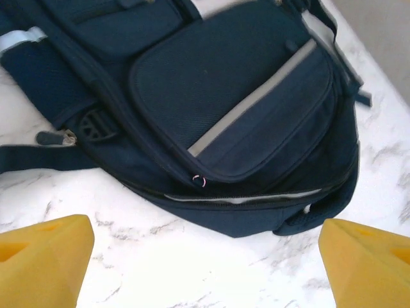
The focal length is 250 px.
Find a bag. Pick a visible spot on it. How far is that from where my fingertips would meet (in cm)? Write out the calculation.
Where the fingertips would meet: at (206, 231), depth: about 9.5 cm
Bag: at (237, 109), depth: about 24.9 cm
Forward = object depth - fingertip depth = 24.9 - 9.5 = 15.4 cm
Right of the fingertips: about 3.3 cm
Down from the fingertips: about -7.4 cm
Distance = sqrt(forward^2 + right^2 + down^2) = sqrt(15.4^2 + 3.3^2 + (-7.4)^2) = 17.4 cm
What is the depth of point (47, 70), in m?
0.22
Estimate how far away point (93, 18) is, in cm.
23.1
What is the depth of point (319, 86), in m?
0.30
